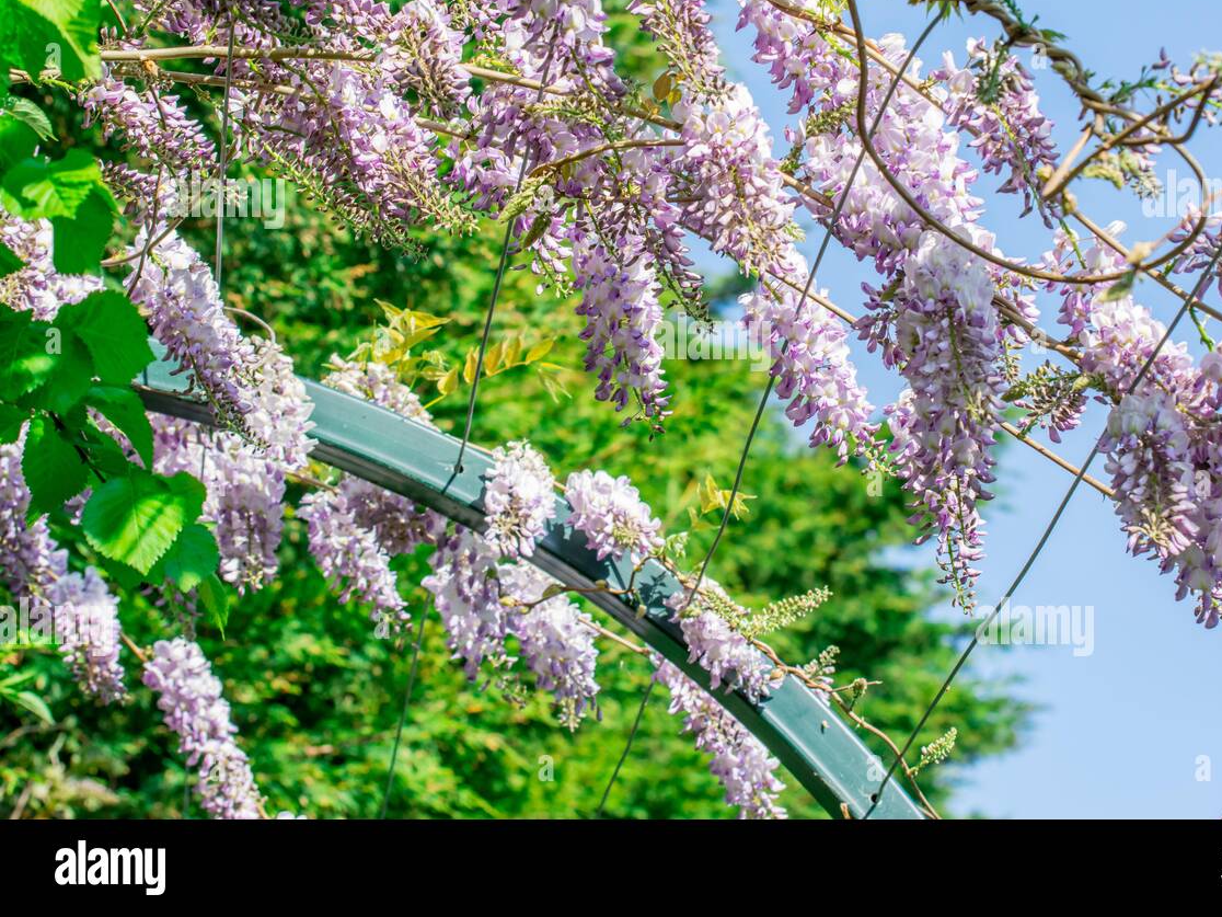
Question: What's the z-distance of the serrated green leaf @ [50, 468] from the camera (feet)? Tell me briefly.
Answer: It's 4 feet away.

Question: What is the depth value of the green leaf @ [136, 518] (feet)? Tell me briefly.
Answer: Looks like 4 feet.

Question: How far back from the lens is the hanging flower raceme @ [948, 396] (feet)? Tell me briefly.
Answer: About 4 feet.

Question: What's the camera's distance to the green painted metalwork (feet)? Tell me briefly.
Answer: The green painted metalwork sits about 6 feet away.

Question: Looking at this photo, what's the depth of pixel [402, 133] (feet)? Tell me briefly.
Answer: It's 5 feet away.

